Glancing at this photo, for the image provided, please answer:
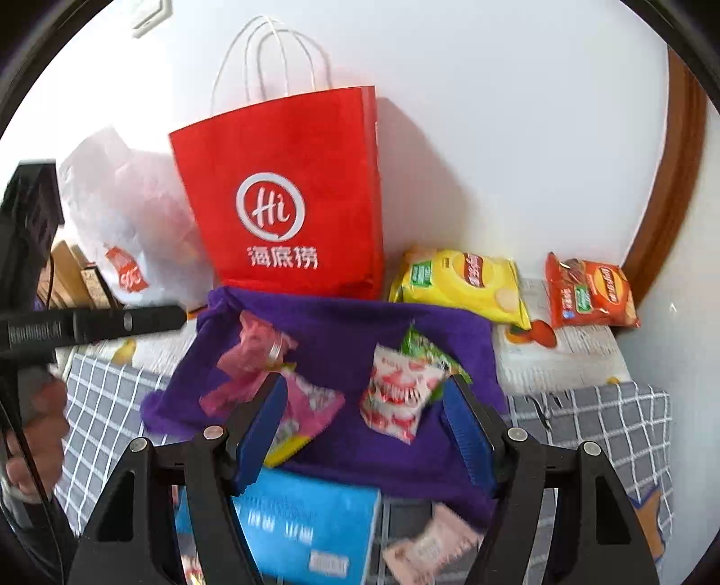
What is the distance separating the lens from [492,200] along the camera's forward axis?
337 millimetres

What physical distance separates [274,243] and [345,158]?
5.31 inches

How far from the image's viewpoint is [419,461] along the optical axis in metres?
0.220

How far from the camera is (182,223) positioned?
0.327 m

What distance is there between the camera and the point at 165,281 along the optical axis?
0.327 m

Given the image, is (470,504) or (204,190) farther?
(204,190)

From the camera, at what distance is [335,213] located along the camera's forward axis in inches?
10.61

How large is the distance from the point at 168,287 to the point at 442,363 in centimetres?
38.2

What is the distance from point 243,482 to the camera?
2.42 inches

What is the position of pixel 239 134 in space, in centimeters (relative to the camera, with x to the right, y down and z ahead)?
(-12.5, -17.0, 21.6)

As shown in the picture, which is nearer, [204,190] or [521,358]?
[204,190]

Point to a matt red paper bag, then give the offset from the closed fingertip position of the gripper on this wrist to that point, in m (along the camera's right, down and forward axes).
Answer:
(288,189), offset (-0.079, -0.155, 0.128)

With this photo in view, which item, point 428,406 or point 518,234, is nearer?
point 428,406

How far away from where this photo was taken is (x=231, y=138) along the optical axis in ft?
0.719

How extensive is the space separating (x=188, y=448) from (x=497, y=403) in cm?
23.2

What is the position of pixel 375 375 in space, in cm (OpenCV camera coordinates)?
(0.9, 6.4, 25.6)

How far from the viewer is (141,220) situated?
263mm

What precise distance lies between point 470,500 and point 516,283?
0.289 metres
